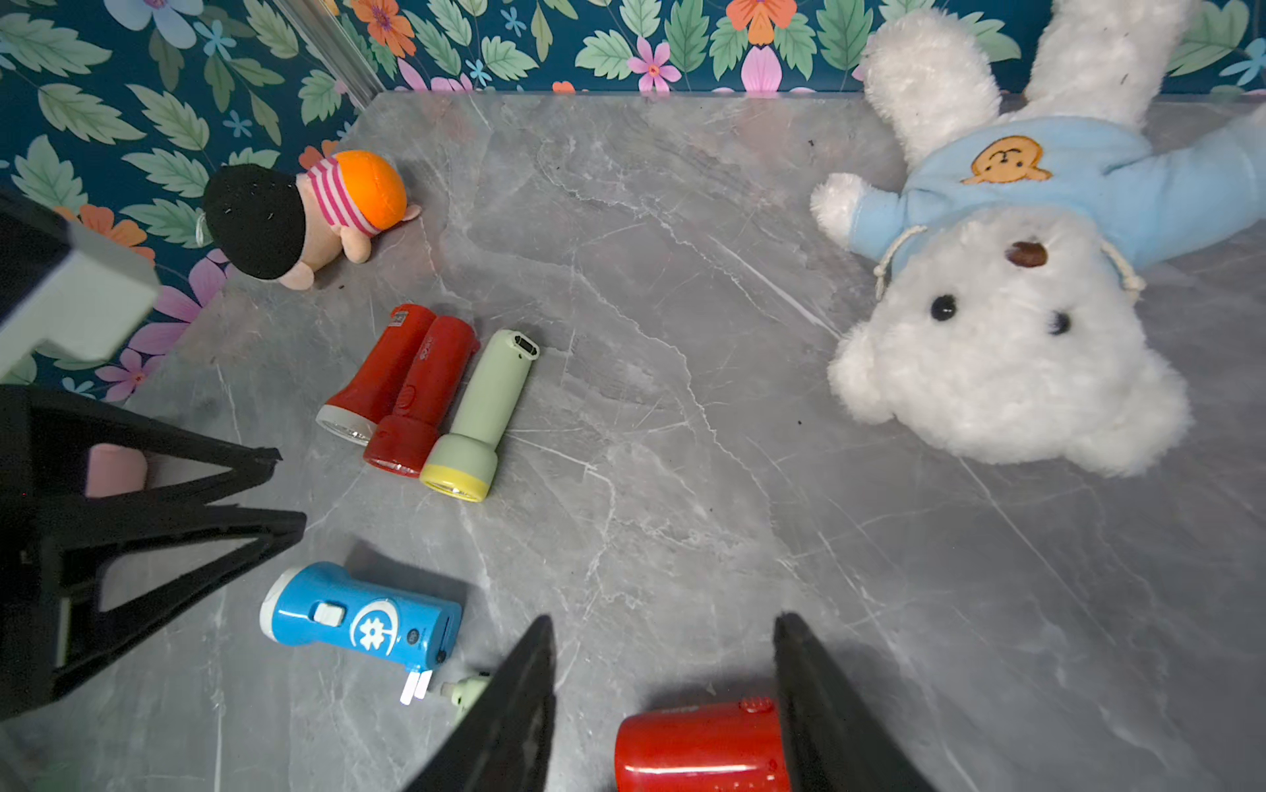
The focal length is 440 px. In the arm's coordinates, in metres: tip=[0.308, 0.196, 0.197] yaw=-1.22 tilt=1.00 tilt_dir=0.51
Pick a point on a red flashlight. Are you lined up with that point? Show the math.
Red flashlight: pixel (698, 748)
Spot straight below the gripper: (732, 652)
Offset right in the image ≈ -0.017 m
Offset up in the image ≈ -0.037 m
Image right, in the arm's axes = (cos(yaw), sin(yaw)) = (cos(-1.22), sin(-1.22)) = (0.344, -0.939)
Image up, in the arm's axes = (-sin(yaw), cos(yaw)) = (0.939, 0.344)
Move = offset right · image right + offset up · image up = -0.017 · (0.344, -0.939) + (-0.037) · (0.939, 0.344) = (-0.041, 0.003) m
New position = tip + move = (0.308, 0.196) + (-0.041, 0.003) = (0.267, 0.199) m
Distance to move = √((-0.041)² + 0.003²) = 0.041 m
Lined up (within 0.02 m)? 0.041 ≥ 0.02, so no
